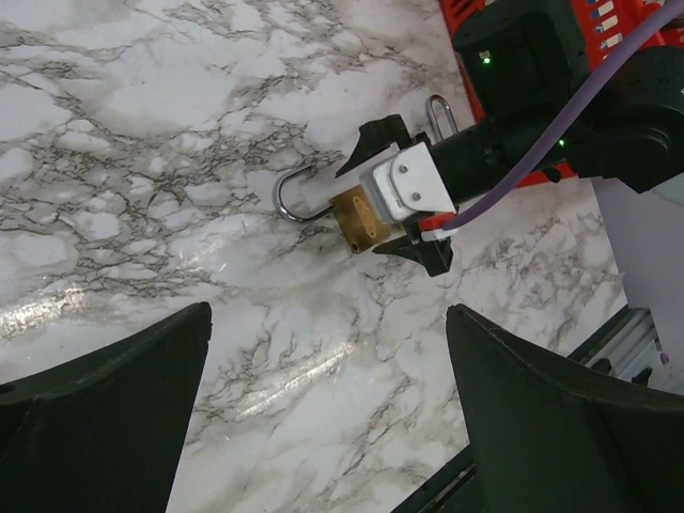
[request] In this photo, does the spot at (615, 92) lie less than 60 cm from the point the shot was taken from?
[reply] yes
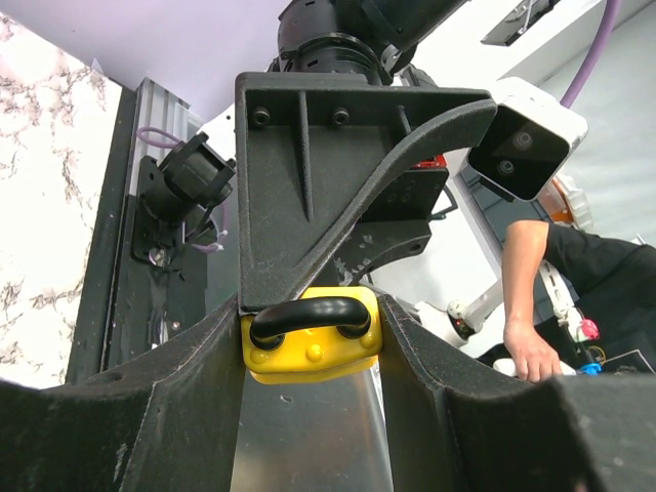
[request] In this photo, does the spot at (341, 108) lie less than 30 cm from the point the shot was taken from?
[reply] yes
